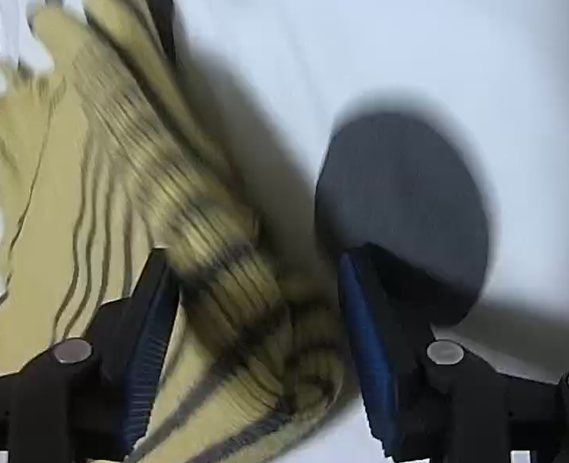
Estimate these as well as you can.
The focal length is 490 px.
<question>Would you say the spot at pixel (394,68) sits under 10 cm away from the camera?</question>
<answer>No</answer>
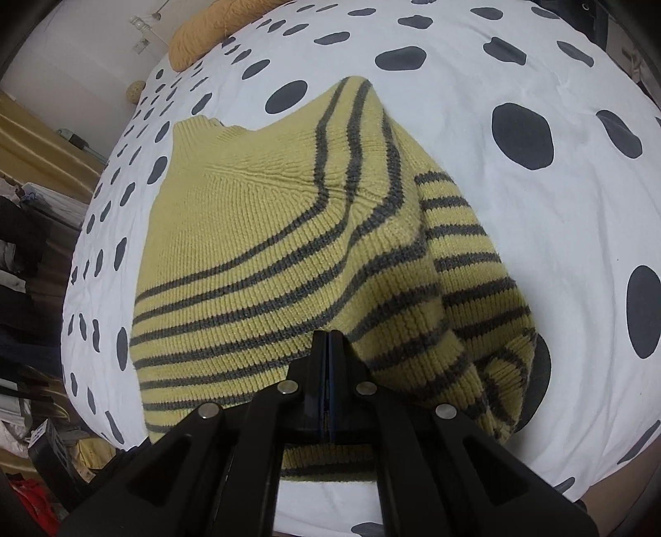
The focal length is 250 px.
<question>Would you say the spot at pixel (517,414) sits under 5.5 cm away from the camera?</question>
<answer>No</answer>
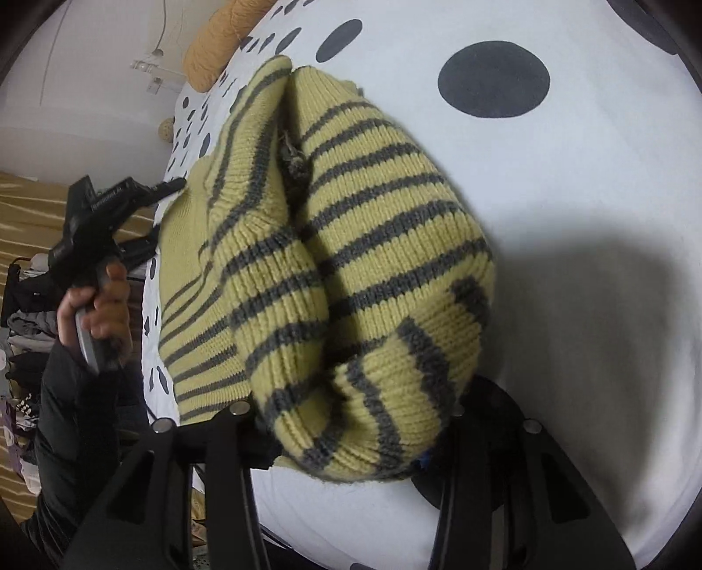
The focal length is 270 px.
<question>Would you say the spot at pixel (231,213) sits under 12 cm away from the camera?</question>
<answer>Yes</answer>
